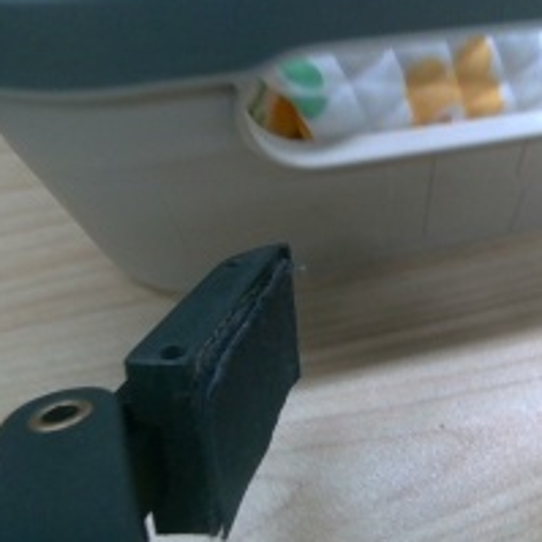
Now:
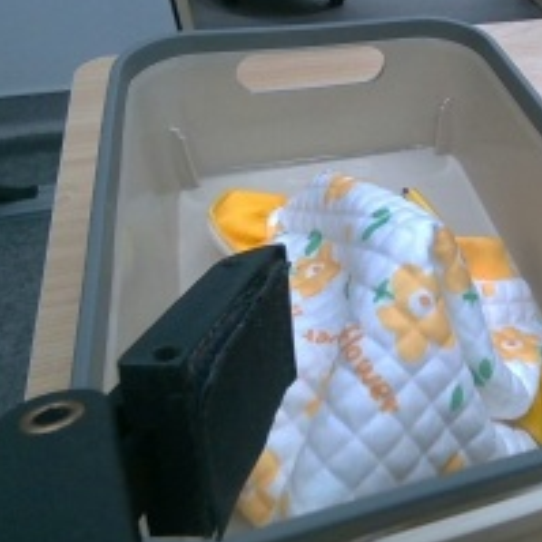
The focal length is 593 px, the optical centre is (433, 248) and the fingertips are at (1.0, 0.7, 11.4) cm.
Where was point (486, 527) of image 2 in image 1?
[522, 136]
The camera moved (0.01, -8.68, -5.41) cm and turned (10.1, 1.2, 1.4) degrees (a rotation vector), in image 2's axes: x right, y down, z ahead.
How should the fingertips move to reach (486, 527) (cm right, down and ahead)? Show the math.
Same point in image 1: (522, 136)
Lens distortion: small
Without the rotation = (522, 136) rotated by (-10.1, -1.2, -1.4) degrees = (506, 240)
Parallax in y = 240 - 527 = -287 px
Pixels from centre = 240 - 248 = -8 px
Depth = (focal length · move down - pixels from centre · move ahead) / parallax = (593 · (-8.68) - (-8) · (-5.41)) / (-287) = (-5147.24 - 43.28) / (-287) = -5190.52 / (-287) = 18.1 cm
Right of the camera = (x - centre x) · depth / focal length = (486 - 433) · 18.1 / 593 = 1.6 cm
Down from the camera = (y - centre y) · depth / focal length = (527 - 248) · 18.1 / 593 = 8.5 cm
Offset = (right, down, depth) - fingertips = (1.6, 8.5, 18.1) - (1.0, 0.7, 11.4) = (0.6, 7.8, 6.7) cm
If I closed now, would that point be between the fingertips? no
